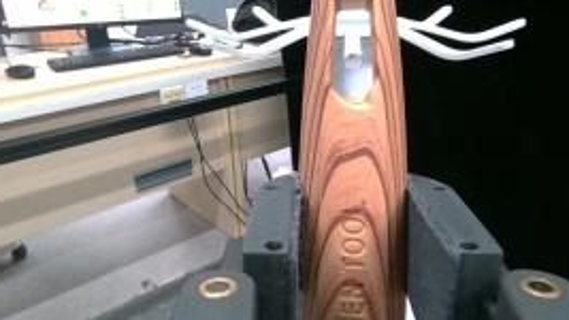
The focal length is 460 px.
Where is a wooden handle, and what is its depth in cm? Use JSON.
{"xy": [354, 126], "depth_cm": 9.6}
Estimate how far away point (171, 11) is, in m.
1.773
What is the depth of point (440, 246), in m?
0.081
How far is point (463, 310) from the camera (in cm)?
7.7
